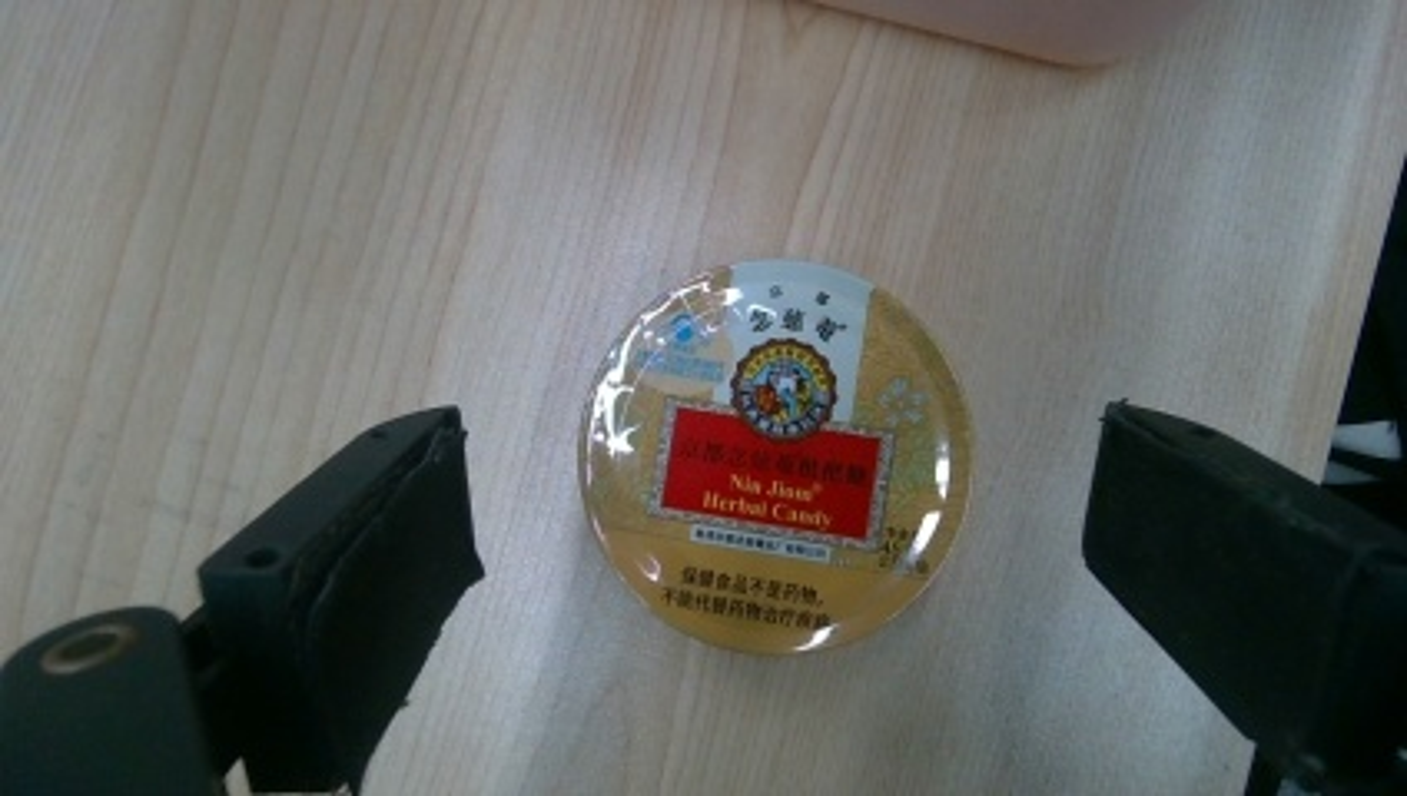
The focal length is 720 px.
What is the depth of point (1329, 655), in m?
0.063
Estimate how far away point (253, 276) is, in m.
0.157
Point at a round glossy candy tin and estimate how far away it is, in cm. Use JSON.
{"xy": [778, 426], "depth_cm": 12.7}
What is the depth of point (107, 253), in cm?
15.9
